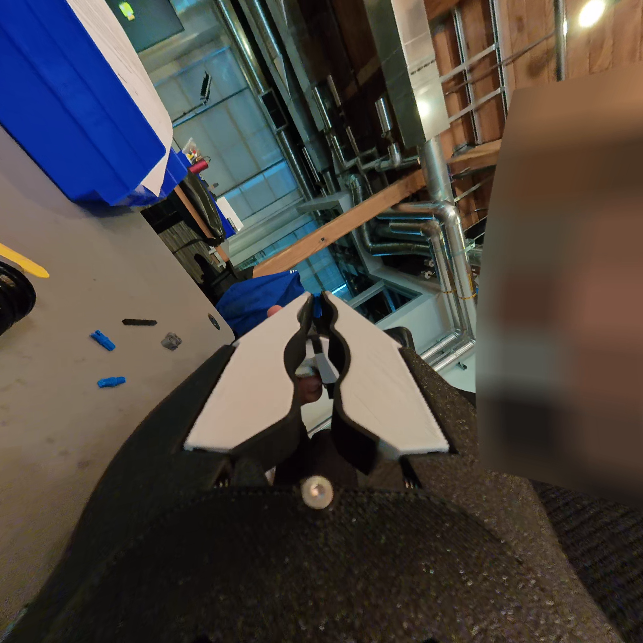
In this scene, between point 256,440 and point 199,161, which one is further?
point 199,161

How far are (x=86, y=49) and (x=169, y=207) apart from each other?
141.9cm

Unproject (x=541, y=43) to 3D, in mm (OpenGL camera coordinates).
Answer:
(1630, 2068, -2003)

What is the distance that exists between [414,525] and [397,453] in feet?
0.053

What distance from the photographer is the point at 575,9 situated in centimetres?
174.2

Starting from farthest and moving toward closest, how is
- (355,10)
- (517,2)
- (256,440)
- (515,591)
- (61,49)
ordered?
(355,10), (517,2), (61,49), (256,440), (515,591)

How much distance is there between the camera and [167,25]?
4.029 m

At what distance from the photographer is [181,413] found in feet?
0.234

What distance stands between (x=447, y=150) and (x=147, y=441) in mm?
3681

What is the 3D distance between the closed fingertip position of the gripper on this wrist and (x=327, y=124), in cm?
475.5

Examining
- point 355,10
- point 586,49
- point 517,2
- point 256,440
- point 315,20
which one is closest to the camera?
point 256,440

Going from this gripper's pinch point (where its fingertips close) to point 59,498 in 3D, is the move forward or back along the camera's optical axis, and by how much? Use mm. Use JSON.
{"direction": "back", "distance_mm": 44}

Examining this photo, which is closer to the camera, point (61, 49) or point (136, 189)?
point (61, 49)

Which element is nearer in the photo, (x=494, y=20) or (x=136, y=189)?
(x=136, y=189)

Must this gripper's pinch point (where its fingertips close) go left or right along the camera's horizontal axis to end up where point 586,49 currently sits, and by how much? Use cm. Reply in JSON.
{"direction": "right", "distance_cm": 176.5}

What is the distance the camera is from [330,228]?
283.9 centimetres

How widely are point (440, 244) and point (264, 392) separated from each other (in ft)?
9.944

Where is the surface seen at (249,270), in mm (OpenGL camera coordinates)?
(-726, 517, -2714)

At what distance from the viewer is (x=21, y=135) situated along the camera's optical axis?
0.228 m

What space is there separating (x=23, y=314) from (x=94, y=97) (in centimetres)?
22.6

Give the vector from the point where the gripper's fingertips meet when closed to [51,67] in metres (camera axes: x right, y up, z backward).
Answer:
(-0.216, 0.189, -0.063)

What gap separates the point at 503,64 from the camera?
218.3 cm

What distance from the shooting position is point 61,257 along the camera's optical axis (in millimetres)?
197

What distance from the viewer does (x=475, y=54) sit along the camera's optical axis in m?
2.400

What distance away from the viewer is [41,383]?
5.09 inches

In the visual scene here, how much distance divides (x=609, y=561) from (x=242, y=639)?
0.777 ft

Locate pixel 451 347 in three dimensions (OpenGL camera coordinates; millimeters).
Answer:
(1556, -306, -3226)
